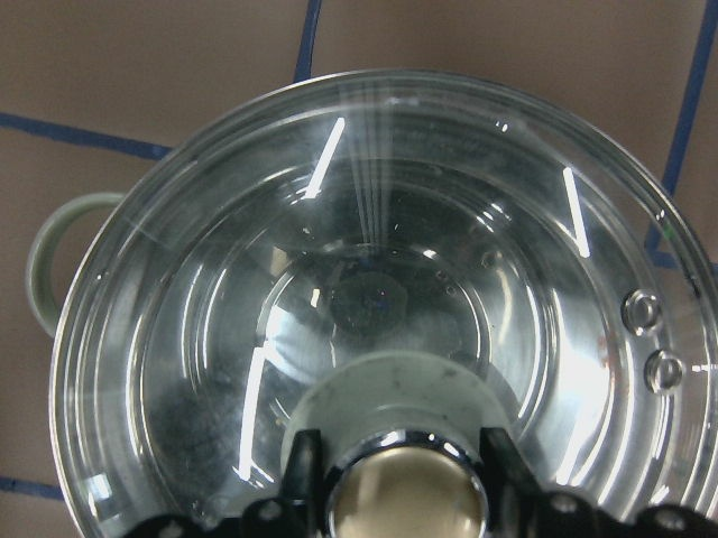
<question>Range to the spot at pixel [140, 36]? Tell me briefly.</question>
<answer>In camera coordinates, the spot at pixel [140, 36] has a depth of 0.316 m.</answer>
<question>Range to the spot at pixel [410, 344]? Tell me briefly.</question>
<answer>In camera coordinates, the spot at pixel [410, 344] has a depth of 0.263 m.</answer>
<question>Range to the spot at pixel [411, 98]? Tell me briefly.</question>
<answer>In camera coordinates, the spot at pixel [411, 98] has a depth of 0.197 m.</answer>
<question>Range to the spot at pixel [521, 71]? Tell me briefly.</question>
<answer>In camera coordinates, the spot at pixel [521, 71] has a depth of 0.323 m.</answer>
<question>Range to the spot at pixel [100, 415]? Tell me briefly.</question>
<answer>In camera coordinates, the spot at pixel [100, 415] has a depth of 0.197 m.</answer>
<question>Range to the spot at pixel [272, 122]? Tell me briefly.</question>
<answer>In camera coordinates, the spot at pixel [272, 122] has a depth of 0.195 m.</answer>
